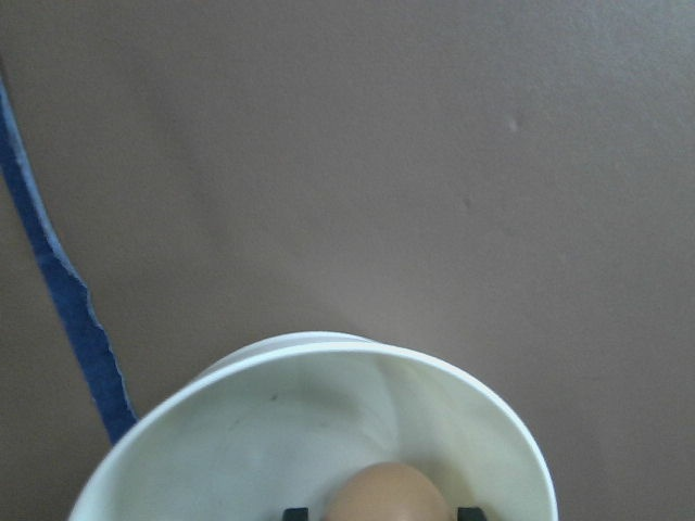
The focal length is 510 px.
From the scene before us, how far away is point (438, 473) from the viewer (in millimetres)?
167

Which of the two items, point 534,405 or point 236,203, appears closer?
point 236,203

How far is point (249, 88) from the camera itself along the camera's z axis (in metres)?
0.143

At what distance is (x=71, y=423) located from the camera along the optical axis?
0.148m

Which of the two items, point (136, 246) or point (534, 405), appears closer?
point (136, 246)

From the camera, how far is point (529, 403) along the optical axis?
0.177m

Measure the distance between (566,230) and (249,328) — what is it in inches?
4.28

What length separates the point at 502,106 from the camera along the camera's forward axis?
158 millimetres

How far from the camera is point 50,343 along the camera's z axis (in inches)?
5.63

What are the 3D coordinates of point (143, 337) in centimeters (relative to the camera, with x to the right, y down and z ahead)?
(-6.0, 2.2, 14.8)

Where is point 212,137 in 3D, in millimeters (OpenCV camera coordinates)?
(-38, -36, 143)

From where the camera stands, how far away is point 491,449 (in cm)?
16.8

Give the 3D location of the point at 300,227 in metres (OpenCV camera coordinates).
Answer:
(-0.014, -0.011, 0.152)

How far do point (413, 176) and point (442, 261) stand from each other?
29 mm

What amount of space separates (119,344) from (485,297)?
115mm

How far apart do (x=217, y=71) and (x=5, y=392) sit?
4.29 inches

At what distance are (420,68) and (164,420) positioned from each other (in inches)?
5.10

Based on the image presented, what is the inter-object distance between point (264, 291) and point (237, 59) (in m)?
0.067

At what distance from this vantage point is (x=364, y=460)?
0.166 metres

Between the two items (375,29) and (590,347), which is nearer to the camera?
(375,29)

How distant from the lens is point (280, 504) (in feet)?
0.535
